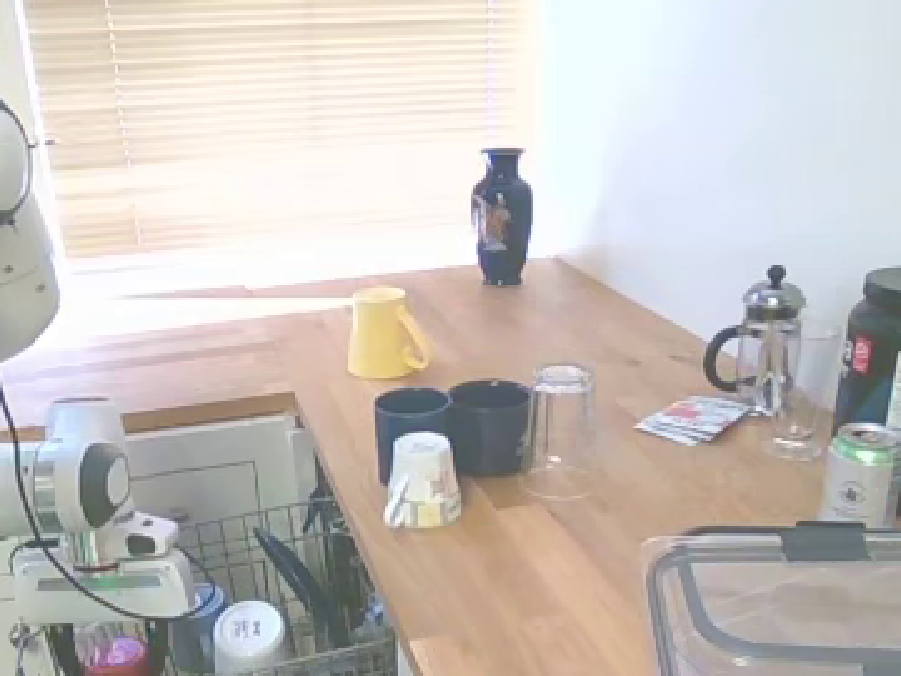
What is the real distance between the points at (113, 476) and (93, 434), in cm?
5.3
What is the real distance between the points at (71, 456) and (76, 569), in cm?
17.9
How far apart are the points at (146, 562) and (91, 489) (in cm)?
14.7
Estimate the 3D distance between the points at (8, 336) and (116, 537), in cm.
30.1
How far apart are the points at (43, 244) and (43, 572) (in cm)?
42.9
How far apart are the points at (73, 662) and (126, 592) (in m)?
0.11
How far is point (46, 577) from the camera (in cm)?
110.2
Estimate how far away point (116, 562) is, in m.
1.09
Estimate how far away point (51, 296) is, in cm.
84.7
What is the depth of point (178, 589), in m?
1.09
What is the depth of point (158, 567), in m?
1.08
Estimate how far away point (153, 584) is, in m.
1.09
